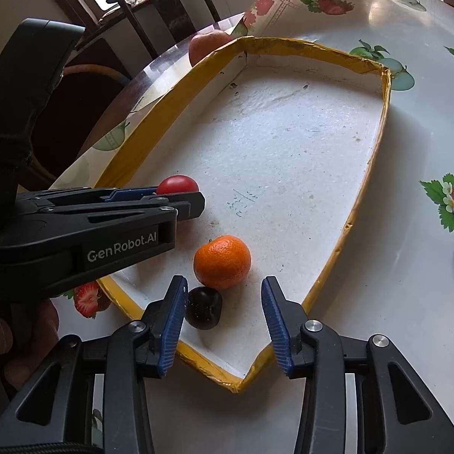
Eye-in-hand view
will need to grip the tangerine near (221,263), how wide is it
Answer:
3.5 centimeters
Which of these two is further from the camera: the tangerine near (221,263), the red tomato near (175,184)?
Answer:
the red tomato
